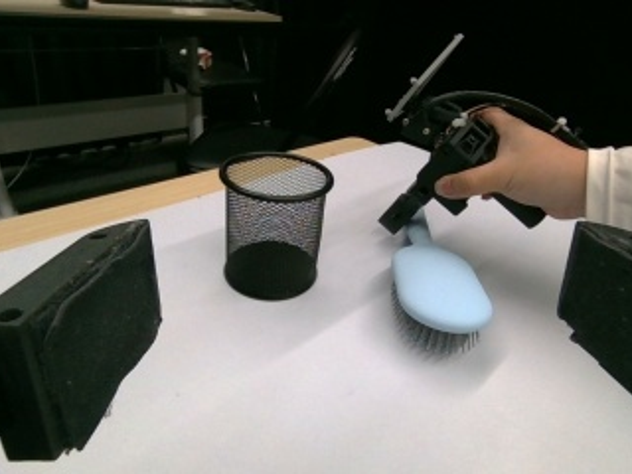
So that the arms' paths don't cross, which object should the left-hand arm in the image handle, the light blue hairbrush at (443, 305) or the cup at (277, 182)?
=> The cup
If the light blue hairbrush at (443, 305) got shoved away from the cup at (277, 182), would it move to the right from the camera's view?
=> Yes
